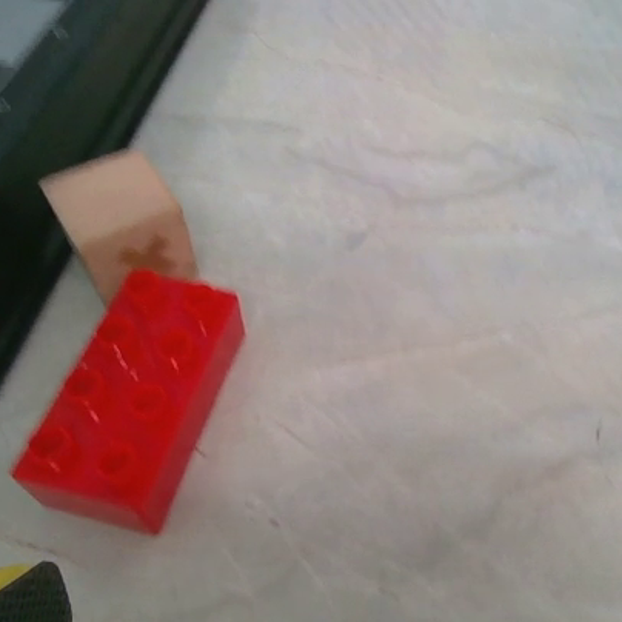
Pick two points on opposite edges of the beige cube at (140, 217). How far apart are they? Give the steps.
True size ≈ 2.9 cm
Edges: (77, 250), (176, 200)
Apparent size = √((176 - 77)² + (250 - 200)²) = 111 px
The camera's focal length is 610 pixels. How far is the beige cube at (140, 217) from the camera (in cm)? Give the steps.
Depth = focal length × true size / apparent size = 610 × 2.9 / 111 = 15.9 cm
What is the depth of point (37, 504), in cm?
14.9
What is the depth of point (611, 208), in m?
0.217
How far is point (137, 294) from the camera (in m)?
0.158
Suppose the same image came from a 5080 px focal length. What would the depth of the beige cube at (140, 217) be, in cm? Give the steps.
Depth = focal length × true size / apparent size = 5080 × 2.9 / 111 = 132.7 cm
